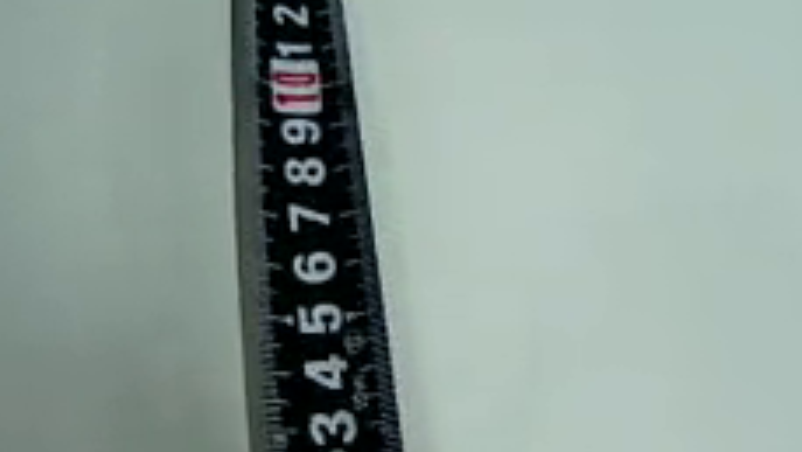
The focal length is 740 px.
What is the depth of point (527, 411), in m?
0.138
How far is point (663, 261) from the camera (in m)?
0.150
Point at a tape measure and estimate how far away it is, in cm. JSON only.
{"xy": [320, 380], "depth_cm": 12.7}
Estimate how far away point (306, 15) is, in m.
0.165
